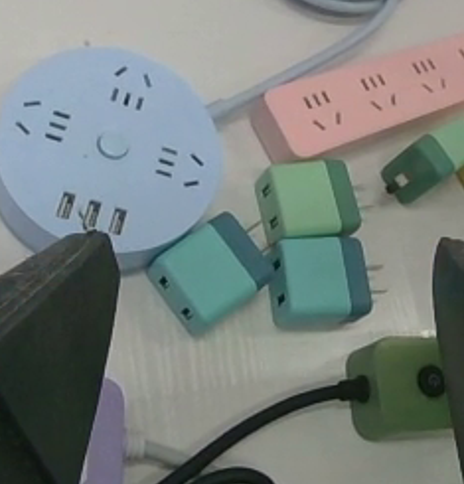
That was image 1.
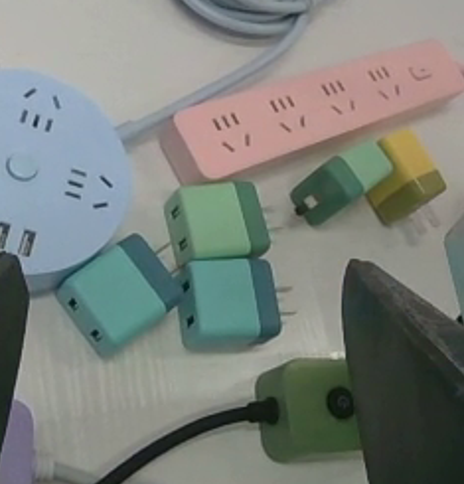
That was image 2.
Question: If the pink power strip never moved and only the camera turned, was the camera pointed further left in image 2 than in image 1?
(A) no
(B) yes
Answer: A

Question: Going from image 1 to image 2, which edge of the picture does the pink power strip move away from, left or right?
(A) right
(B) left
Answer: A

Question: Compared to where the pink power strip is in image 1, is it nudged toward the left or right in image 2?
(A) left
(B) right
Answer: A

